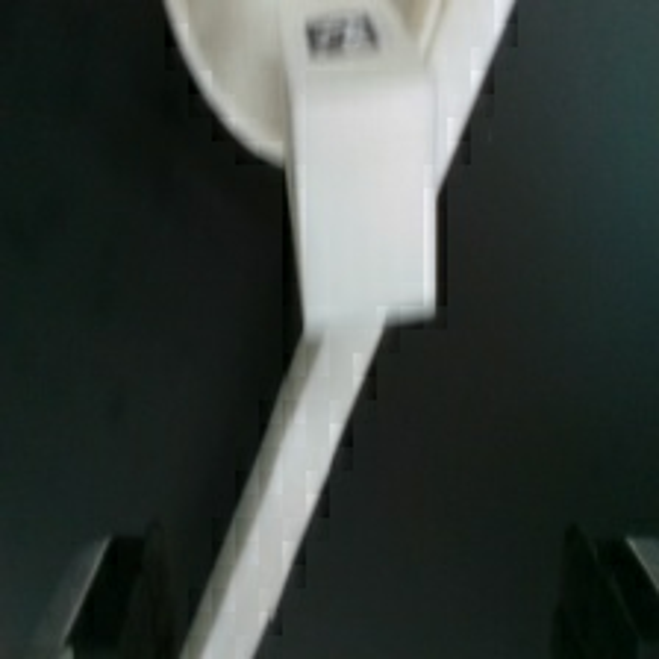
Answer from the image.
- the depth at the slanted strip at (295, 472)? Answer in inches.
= 8.0
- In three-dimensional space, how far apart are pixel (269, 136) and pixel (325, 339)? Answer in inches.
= 2.0
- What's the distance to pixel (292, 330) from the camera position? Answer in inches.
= 8.7
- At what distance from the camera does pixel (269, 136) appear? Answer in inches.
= 7.0
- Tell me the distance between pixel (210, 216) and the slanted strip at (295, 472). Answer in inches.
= 2.9
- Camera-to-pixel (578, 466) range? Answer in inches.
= 10.4
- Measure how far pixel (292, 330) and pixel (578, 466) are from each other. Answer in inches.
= 6.7
